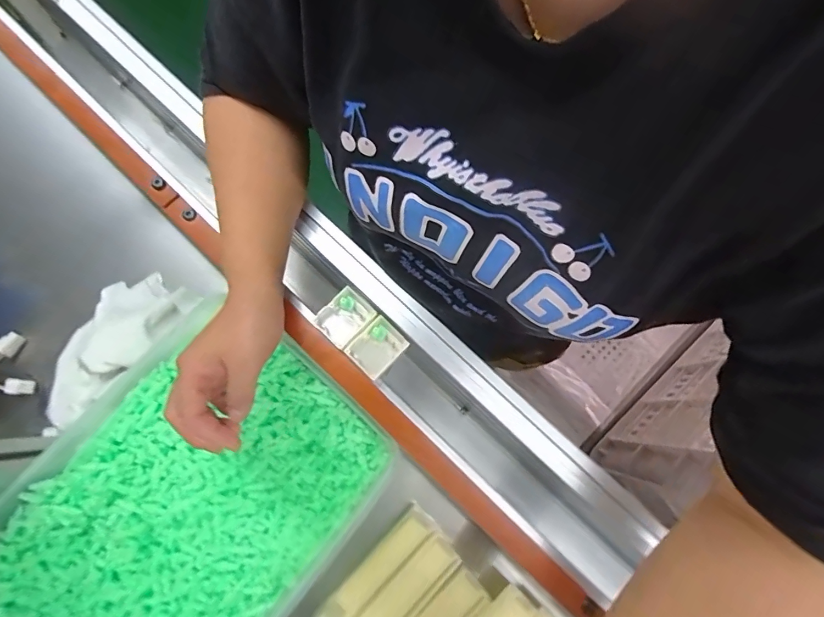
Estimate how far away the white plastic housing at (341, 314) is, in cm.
36.3
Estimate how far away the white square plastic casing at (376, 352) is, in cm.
35.5
